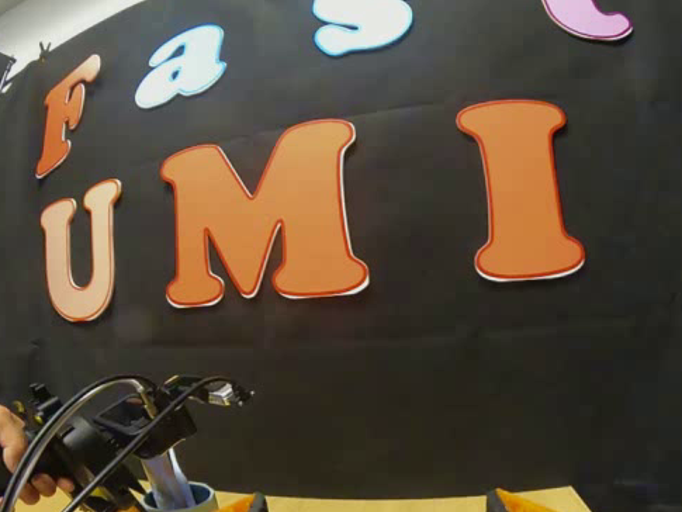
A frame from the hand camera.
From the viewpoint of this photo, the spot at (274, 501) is 25 inches away.
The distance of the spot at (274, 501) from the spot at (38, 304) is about 29 inches.
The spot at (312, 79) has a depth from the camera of 28 inches.
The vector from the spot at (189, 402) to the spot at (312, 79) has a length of 26 inches.
